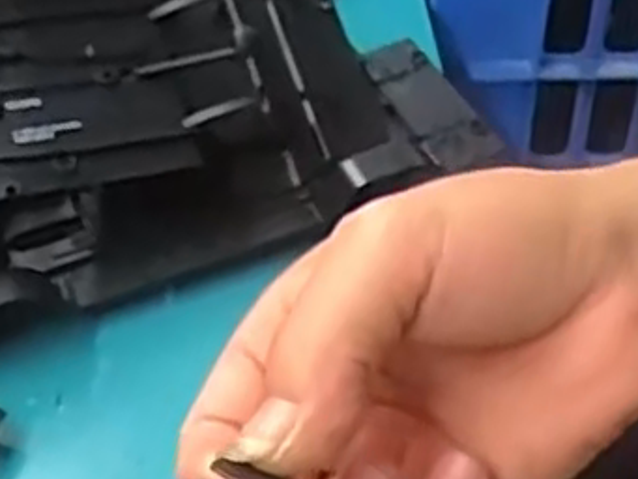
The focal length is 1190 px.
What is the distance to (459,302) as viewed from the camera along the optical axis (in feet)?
0.796

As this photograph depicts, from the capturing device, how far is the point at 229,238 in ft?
1.258

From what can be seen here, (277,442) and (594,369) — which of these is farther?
(594,369)

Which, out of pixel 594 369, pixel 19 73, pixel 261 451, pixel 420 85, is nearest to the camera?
pixel 261 451

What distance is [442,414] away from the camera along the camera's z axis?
0.278 m

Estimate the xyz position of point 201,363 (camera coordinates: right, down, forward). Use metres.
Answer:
(-0.036, 0.038, 0.362)

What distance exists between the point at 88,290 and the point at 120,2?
0.302ft

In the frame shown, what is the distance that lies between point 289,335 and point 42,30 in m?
0.175

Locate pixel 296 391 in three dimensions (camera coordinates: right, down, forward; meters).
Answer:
(-0.004, 0.029, 0.230)

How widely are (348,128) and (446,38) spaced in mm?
148

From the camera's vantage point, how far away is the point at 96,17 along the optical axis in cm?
37.5

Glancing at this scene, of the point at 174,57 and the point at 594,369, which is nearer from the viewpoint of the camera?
the point at 594,369

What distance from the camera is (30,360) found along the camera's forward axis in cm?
36.0

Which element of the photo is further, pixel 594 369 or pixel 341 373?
pixel 594 369

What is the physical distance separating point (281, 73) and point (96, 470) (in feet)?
0.463

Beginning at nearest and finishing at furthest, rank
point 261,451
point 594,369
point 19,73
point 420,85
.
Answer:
point 261,451 < point 594,369 < point 19,73 < point 420,85

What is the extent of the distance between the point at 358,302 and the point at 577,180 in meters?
0.069

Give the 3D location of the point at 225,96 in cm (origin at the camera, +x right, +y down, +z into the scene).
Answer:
(-2.9, -4.5, 37.5)

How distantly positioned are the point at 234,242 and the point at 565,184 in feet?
0.469

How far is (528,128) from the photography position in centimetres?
56.8

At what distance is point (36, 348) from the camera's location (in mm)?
363

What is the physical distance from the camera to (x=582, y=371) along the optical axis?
0.257m

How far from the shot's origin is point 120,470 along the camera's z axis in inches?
13.14
